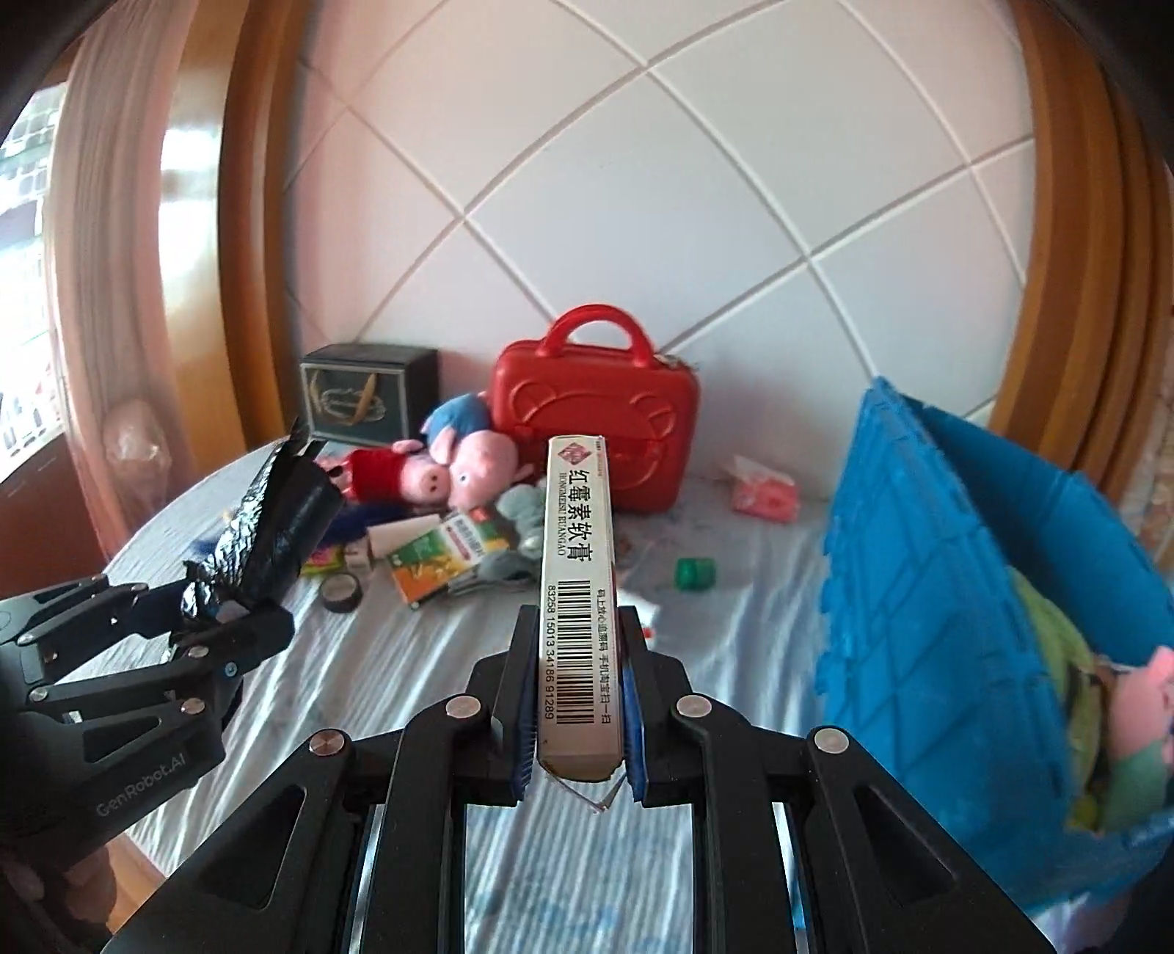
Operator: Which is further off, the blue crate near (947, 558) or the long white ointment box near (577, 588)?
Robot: the blue crate
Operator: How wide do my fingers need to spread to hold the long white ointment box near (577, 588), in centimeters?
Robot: 1.8 cm
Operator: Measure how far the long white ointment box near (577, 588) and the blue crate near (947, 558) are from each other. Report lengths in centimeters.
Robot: 22.3 cm
